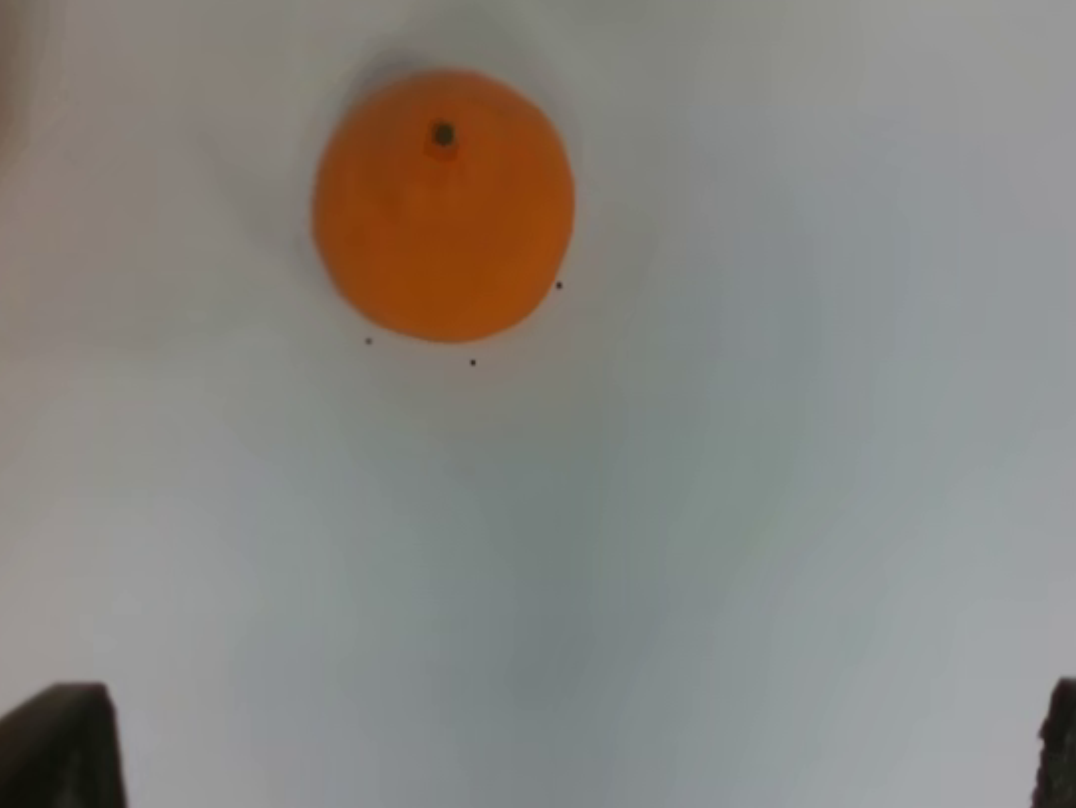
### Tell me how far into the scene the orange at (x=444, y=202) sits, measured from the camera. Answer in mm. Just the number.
332

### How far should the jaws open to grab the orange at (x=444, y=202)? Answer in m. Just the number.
0.080

